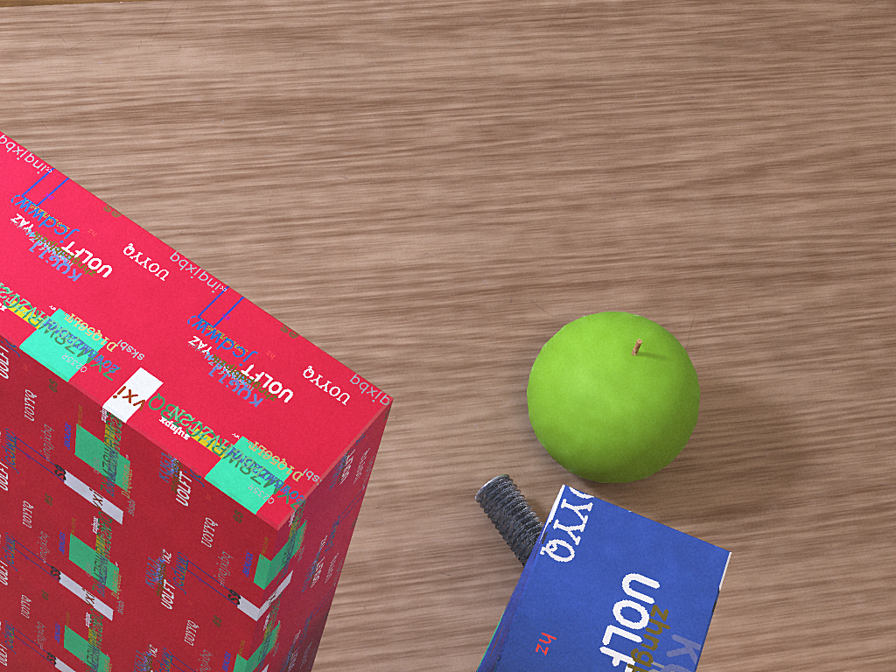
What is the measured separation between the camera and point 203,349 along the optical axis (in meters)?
0.556

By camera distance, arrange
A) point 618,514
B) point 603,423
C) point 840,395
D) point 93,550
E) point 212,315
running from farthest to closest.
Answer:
point 840,395, point 603,423, point 618,514, point 93,550, point 212,315

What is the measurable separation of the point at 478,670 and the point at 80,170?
369mm

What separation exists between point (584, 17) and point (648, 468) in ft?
1.055

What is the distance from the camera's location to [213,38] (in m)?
1.062

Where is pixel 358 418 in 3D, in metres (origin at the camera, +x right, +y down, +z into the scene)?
(-0.025, 0.023, 0.552)

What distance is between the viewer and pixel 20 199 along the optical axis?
573 millimetres

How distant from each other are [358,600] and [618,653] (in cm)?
27.1

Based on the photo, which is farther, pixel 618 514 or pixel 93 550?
pixel 618 514

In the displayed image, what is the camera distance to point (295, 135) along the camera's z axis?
1.035 meters

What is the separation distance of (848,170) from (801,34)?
10.1 centimetres

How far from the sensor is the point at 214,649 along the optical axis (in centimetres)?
60.4

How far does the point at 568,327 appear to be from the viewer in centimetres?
92.3

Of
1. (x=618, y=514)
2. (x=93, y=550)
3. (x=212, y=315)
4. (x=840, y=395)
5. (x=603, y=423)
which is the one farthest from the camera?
(x=840, y=395)

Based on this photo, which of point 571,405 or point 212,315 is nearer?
point 212,315

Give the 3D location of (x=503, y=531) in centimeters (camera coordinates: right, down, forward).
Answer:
(2.6, 9.0, 90.7)

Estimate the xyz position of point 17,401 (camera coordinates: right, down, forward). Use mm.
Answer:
(-125, 19, 569)

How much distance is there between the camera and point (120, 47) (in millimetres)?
1046

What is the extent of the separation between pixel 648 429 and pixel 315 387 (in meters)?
0.364

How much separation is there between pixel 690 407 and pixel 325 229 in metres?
0.217

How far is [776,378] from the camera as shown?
1003mm

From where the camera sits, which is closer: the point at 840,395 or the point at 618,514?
the point at 618,514

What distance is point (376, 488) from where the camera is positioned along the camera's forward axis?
36.35 inches
